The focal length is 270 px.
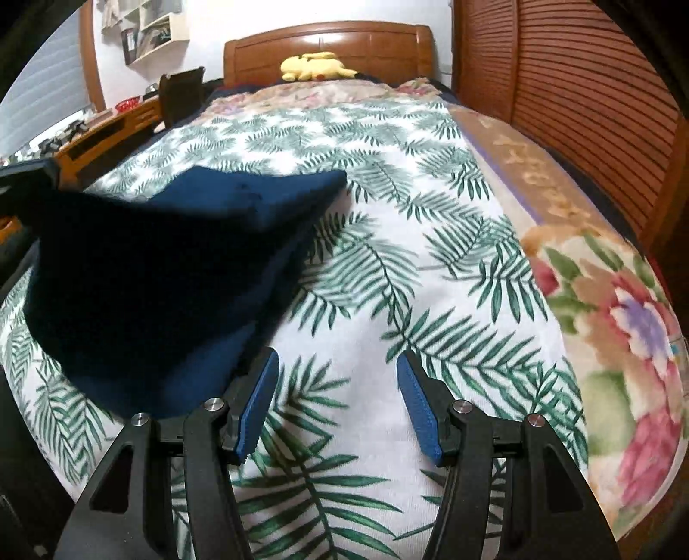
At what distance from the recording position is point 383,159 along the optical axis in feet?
1.312

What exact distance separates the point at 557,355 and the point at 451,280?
11.3 centimetres

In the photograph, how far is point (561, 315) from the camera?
0.142 m

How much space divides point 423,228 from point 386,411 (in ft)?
0.645

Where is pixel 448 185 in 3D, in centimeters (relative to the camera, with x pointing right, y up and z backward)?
(15.3, 13.9, -32.4)

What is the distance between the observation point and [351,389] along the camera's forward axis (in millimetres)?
139

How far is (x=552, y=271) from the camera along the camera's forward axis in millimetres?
181

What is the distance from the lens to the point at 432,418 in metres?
0.072

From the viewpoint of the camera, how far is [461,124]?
0.434 m

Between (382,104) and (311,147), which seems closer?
(311,147)

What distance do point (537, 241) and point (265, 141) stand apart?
1.859 ft

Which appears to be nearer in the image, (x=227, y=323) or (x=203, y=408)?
(x=203, y=408)

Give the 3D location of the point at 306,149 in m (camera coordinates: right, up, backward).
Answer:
(-0.062, 0.270, -0.470)

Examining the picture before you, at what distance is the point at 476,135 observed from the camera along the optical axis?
1.296 ft

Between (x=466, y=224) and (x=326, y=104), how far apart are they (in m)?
1.010

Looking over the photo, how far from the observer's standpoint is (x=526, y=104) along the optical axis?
0.516m

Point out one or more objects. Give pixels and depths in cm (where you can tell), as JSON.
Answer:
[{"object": "floral blanket", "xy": [612, 328]}, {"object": "garment", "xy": [164, 276]}, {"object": "wooden headboard", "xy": [345, 43]}, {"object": "yellow plush toy", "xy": [317, 66], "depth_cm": 118.1}, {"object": "cluttered desk", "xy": [99, 125]}, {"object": "sheet", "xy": [409, 259], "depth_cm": 22.9}]

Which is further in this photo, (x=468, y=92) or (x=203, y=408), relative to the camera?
(x=468, y=92)
